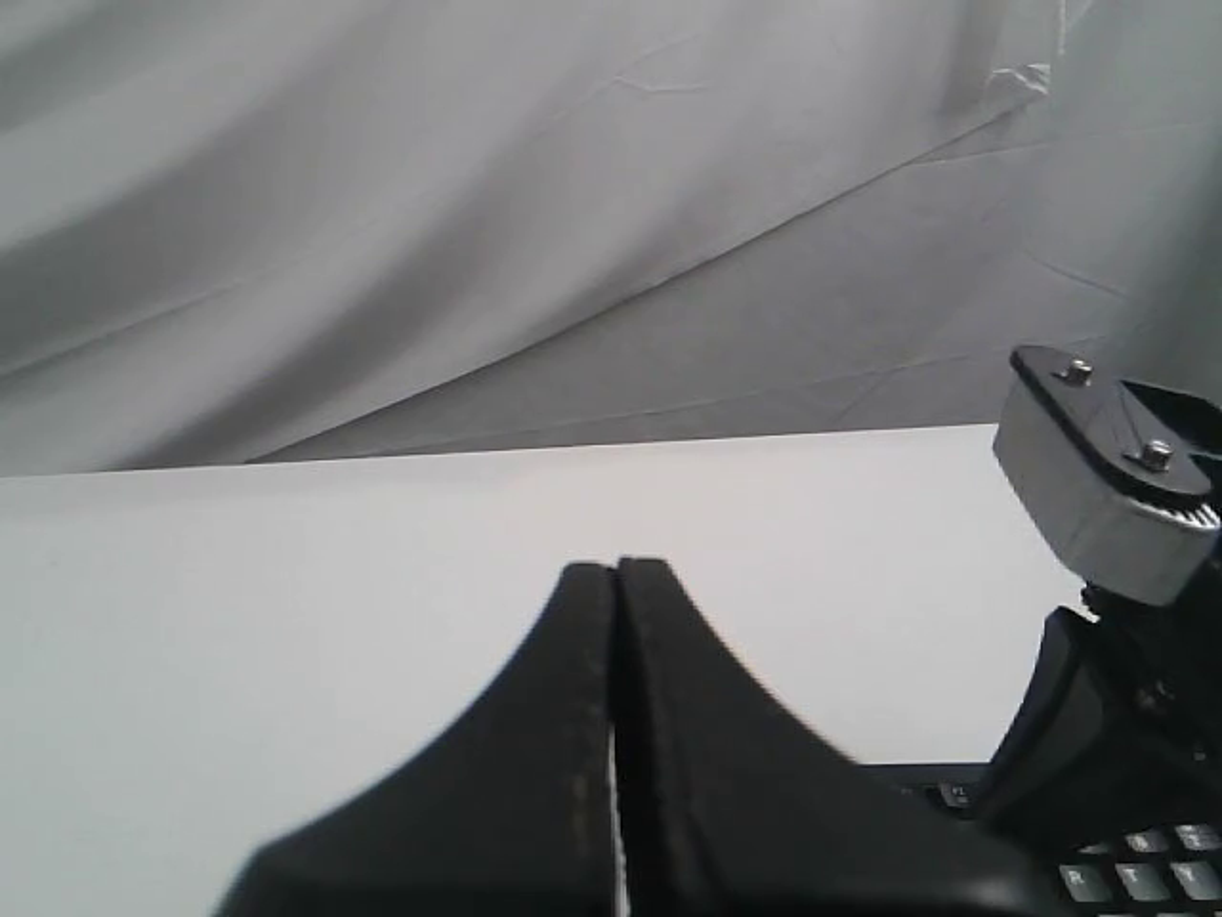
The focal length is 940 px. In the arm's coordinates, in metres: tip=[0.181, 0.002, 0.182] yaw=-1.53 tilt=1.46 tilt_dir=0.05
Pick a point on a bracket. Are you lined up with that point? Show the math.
Bracket: pixel (1108, 480)
Where the gripper would land, going straight down: below the picture
Error right in the picture ~ 0.067 m
Error up in the picture ~ 0.020 m
Picture right, in the arm's axes = (cos(yaw), sin(yaw)) = (cos(-1.53), sin(-1.53)) = (0.041, -0.999)
Picture up, in the arm's axes = (-sin(yaw), cos(yaw)) = (0.999, 0.041)
Move = error right * picture right + error up * picture up = 0.067 * (0.041, -0.999) + 0.020 * (0.999, 0.041) = (0.023, -0.066) m
Goal = tip + move = (0.181, 0.002) + (0.023, -0.066) = (0.204, -0.064) m
Distance to move = sqrt(0.023**2 + (-0.066)**2) = 0.070 m
Lined up (within 0.02 m)? 0.070 >= 0.02, so no
